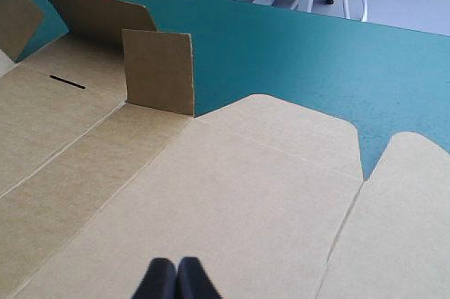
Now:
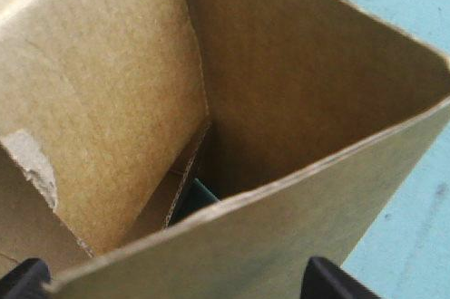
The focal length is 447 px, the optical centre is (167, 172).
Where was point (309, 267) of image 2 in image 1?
on the gripper
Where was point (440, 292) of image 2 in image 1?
[433, 240]
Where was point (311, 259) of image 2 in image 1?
on the gripper
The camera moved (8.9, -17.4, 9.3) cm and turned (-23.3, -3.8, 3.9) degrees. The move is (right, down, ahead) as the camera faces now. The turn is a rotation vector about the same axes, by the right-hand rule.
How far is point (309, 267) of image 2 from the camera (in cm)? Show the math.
Match in image 1: it moves with the camera, so can't triangulate
Depth by eye ≈ 11.4 cm
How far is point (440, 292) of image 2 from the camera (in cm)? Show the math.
Match in image 1: (433, 240)
Lens distortion: small
With the camera's turn undone = (433, 240) rotated by (23.3, 3.8, -3.9) degrees = (482, 33)
Parallax in y = 33 − 292 = -259 px
Pixels from centre = 33 − 172 = -139 px
Depth = (focal length × move down − pixels from centre × move ahead) / parallax = (447 × (-17.4) − (-139) × 9.3) / (-259) = (-7777.8 − (-1292.7)) / (-259) = -6485.1 / (-259) = 25.0 cm
